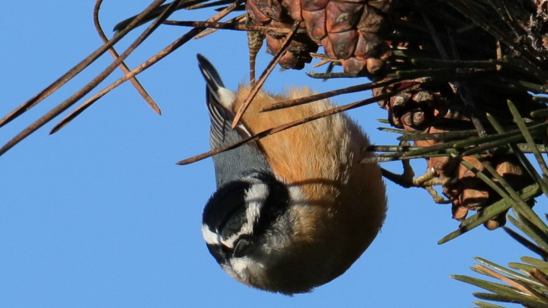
Prompt: wondering how long the pine cone at column 450, row 168 is
Response: 2.2 in

Prompt: Tell me the distance from the viewpoint to the pine cone at column 450, row 168.
Response: 14.9 in

Prompt: Longest visible extent of the curved dry needle at column 139, row 68?
Response: 2.6 in

Prompt: how far away is the curved dry needle at column 139, row 68 from the camera in this shot
Response: 12.7 in

Prompt: How far apart, point to point, are the pine cone at column 450, row 168 and the curved dry needle at column 139, row 68?
Response: 4.5 in

